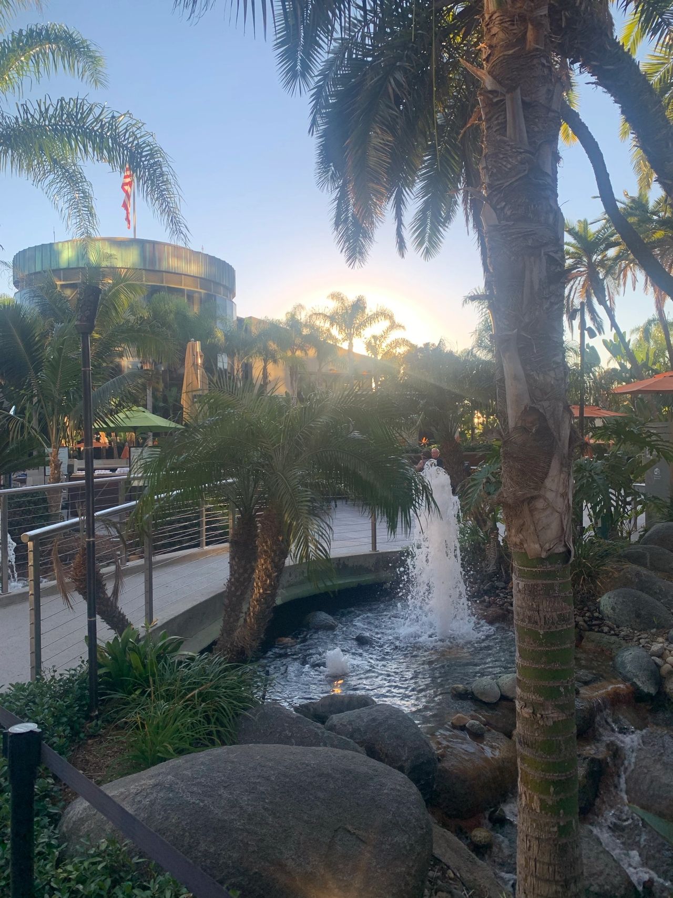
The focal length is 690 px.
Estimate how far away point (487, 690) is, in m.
6.69
